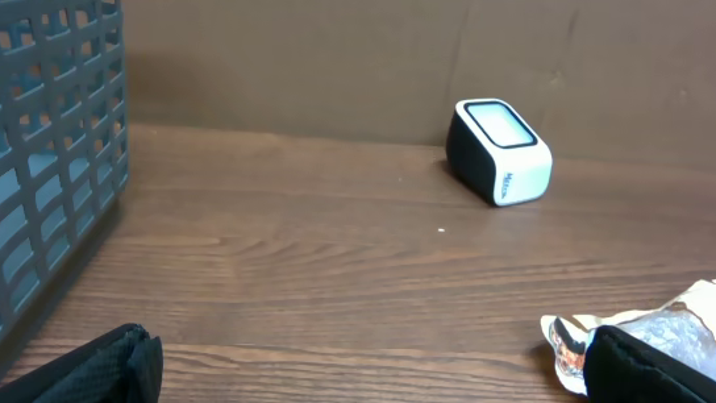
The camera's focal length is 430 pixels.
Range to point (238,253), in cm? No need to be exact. Depth: 38 cm.
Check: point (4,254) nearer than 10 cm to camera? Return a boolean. False
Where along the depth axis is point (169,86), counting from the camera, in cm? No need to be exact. Roughly 59 cm from the viewpoint.
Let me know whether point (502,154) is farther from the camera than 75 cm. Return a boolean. False
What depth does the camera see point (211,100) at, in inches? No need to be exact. Around 24 in.
